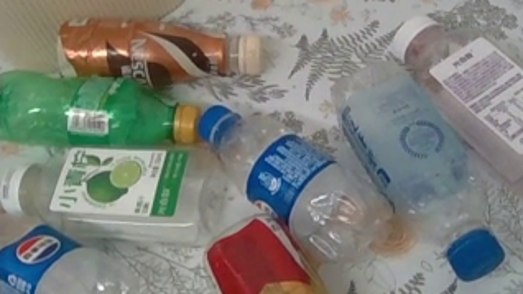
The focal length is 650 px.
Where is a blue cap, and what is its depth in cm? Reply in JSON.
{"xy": [476, 253], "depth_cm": 38.6}
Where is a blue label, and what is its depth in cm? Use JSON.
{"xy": [278, 176], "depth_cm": 42.0}
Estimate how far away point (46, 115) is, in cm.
48.3
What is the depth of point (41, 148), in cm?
53.8
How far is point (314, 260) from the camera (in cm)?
43.8
